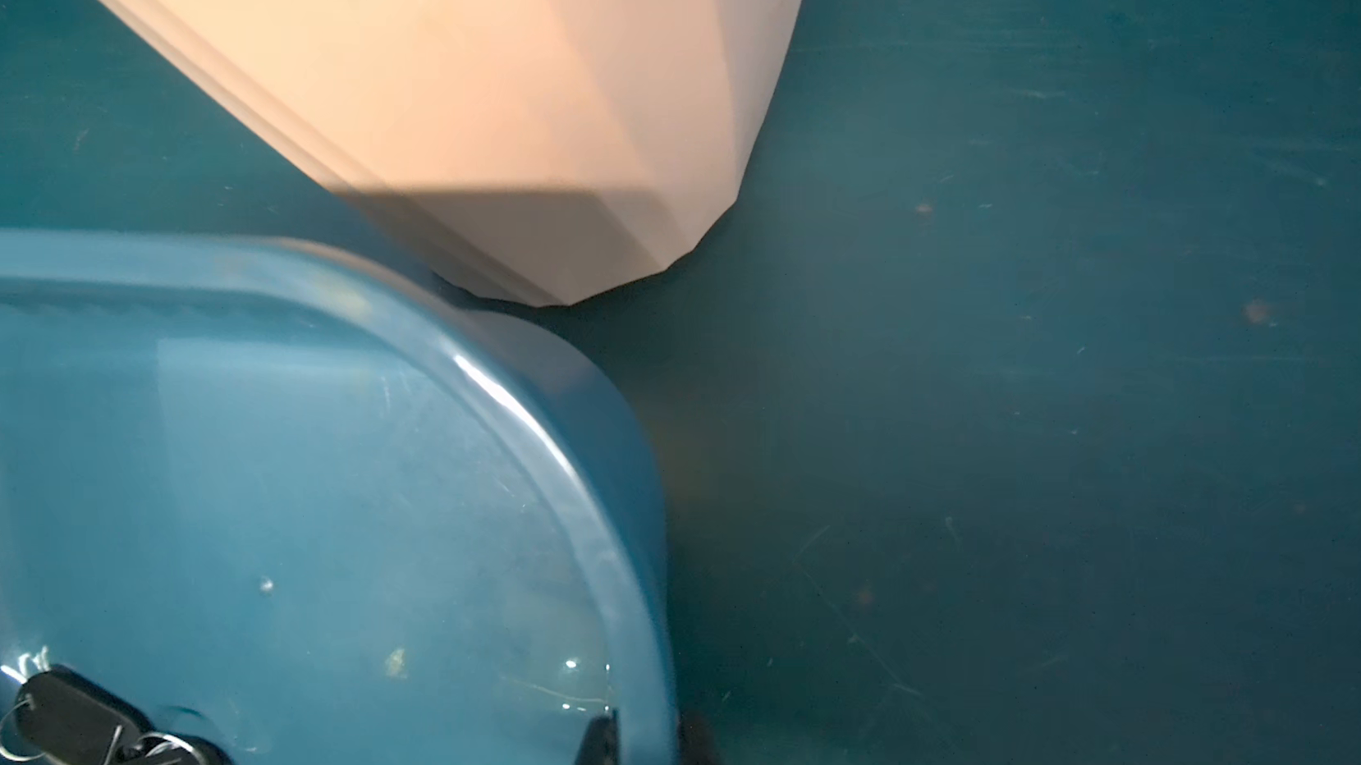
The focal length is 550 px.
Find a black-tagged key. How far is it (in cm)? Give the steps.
Position in the image: (77, 724)
Edge pixels: (21, 687), (118, 752)
Span in the image = √((118 - 21)² + (752 - 687)²) = 117 px
Actual span ≈ 3.6 cm
Depth = focal length × actual span / span in the image = 550 × 3.6 / 117 = 16.9 cm
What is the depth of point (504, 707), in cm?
14.1
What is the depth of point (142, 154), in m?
0.274
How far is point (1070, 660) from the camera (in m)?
0.148
